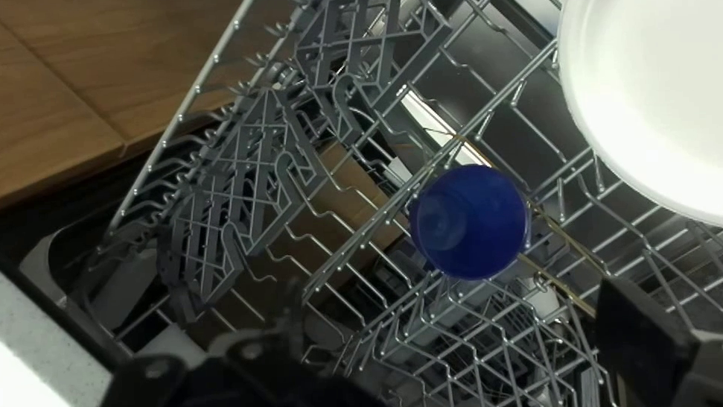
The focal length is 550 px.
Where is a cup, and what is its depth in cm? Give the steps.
Pixel: (468, 221)
Edges: (430, 263), (512, 181)
Size in pixels = sqrt((512 - 430)^2 + (263 - 181)^2) = 116 px
Real size ≈ 7.8 cm
Distance from the camera = focal length * real size / size in pixels = 550 * 7.8 / 116 = 37.0 cm
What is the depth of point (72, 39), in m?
0.495
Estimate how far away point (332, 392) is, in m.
0.095
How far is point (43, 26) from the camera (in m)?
0.483
